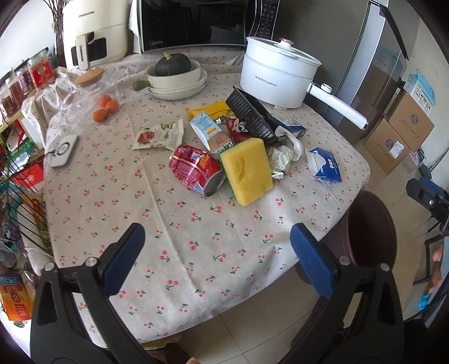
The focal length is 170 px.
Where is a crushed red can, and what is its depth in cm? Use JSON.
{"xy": [195, 172], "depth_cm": 25.7}
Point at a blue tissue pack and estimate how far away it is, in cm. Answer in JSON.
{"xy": [327, 167], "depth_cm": 30.3}
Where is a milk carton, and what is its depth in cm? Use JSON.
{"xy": [208, 131], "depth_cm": 27.6}
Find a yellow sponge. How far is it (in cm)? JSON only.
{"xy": [246, 170], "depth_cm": 23.8}
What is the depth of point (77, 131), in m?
0.330
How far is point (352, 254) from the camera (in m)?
0.246
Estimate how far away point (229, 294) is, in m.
0.190
